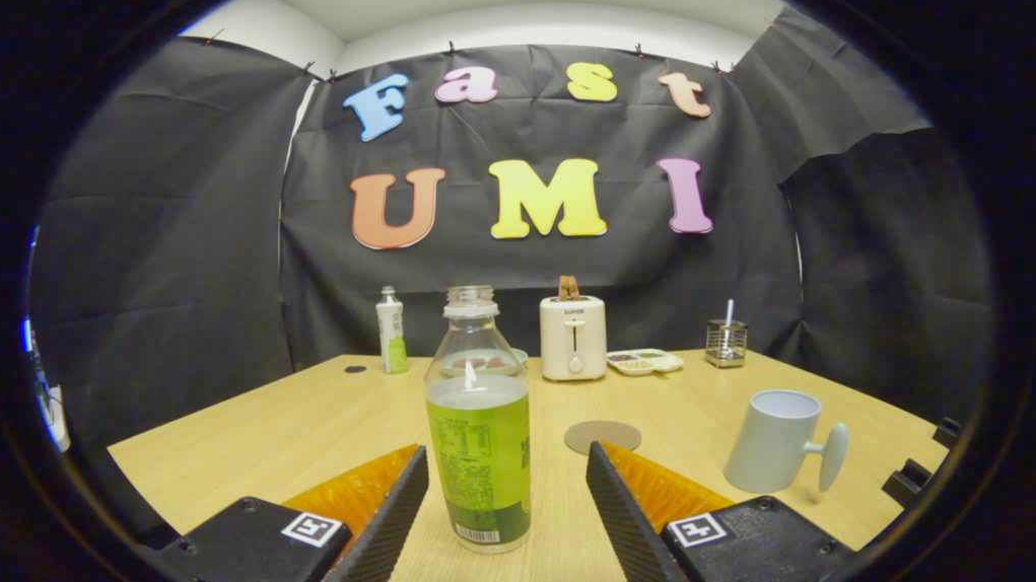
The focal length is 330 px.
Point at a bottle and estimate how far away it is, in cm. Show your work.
Location: (475, 380)
Opposite edges: (429, 422), (528, 417)
Size in pixels = sqrt((528 - 429)**2 + (422 - 417)**2) = 99 px
Actual size ~ 5.0 cm
Distance = focal length * actual size / size in pixels = 330 * 5.0 / 99 = 16.7 cm
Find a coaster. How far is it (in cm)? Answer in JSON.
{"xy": [592, 431], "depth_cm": 35.9}
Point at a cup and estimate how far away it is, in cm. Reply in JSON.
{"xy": [776, 431], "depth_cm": 17.5}
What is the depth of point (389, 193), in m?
0.886
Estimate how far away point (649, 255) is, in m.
0.883
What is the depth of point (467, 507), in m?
0.154
